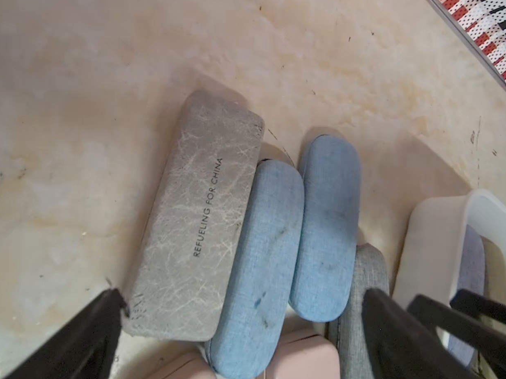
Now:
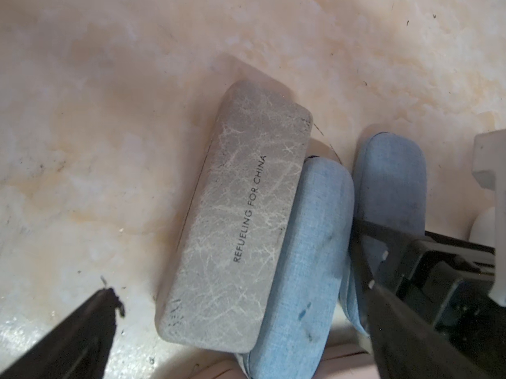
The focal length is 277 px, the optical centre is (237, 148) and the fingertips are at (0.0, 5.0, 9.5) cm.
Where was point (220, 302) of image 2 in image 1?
[181, 294]
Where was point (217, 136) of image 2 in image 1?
[176, 142]
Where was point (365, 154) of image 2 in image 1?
[308, 153]
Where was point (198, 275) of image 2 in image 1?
[160, 270]
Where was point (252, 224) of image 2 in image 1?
[211, 221]
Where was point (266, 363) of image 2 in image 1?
[225, 350]
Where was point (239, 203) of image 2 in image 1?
[198, 202]
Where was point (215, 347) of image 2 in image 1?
[177, 337]
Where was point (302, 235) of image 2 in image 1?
[256, 230]
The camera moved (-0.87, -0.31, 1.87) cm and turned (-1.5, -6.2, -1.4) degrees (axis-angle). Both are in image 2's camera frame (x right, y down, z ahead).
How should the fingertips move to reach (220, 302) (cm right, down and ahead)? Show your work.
Same point in image 1: (181, 294)
Lens distortion: small
Without the rotation = (181, 294) rotated by (1.5, 6.2, 1.4) degrees = (209, 282)
Shift in y = 282 − 302 = -20 px
Pixels from centre = 282 − 148 = 134 px
Depth = (focal length × move down − pixels from centre × move ahead) ÷ shift = (277 × (-0.31) − 134 × 1.87) ÷ (-20) = (-85.87 − 250.58) ÷ (-20) = -336.45 ÷ (-20) = 16.8 cm
Right of the camera ≈ -1.0 cm
Down from the camera ≈ 8.7 cm
From the fingertips = (right, down, depth) − fingertips = (-1.0, 8.7, 16.8) − (0.0, 5.0, 9.5) = (-1.0, 3.7, 7.3) cm
Between the fingers? no
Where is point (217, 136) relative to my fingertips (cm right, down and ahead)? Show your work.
Same point in image 1: (176, 142)
Lens distortion: small
Without the rotation = (176, 142) rotated by (1.5, 6.2, 1.4) degrees = (207, 134)
Shift in x = 207 − 217 = -10 px
Pixels from centre = 207 − 237 = -30 px
Depth = (focal length × move right − pixels from centre × move ahead) ÷ shift = (277 × (-0.87) − (-30) × 1.87) ÷ (-10) = (-240.99 − (-56.1)) ÷ (-10) = -184.89 ÷ (-10) = 18.5 cm
Right of the camera = (x − centre x) × depth ÷ focal length = (217 − 237) × 18.5 ÷ 277 = -1.3 cm
Down from the camera = (y − centre y) × depth ÷ focal length = (136 − 148) × 18.5 ÷ 277 = -0.8 cm
From the fingertips = (right, down, depth) − fingertips = (-1.3, -0.8, 18.5) − (0.0, 5.0, 9.5) = (-1.3, -5.8, 9.0) cm
Between the fingers? no
